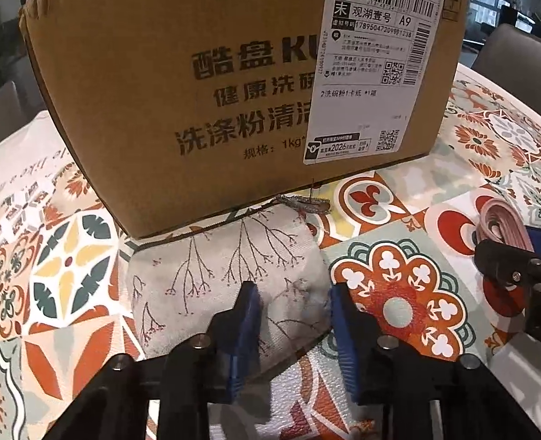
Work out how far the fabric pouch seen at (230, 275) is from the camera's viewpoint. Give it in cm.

12.7 cm.

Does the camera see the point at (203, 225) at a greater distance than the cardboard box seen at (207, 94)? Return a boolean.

True

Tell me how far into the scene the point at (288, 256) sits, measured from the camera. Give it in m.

0.129 m.

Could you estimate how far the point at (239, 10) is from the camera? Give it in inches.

3.3 in.

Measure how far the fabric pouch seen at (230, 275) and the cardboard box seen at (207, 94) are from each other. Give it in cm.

8.2 cm.

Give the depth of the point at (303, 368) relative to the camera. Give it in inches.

4.2 in.

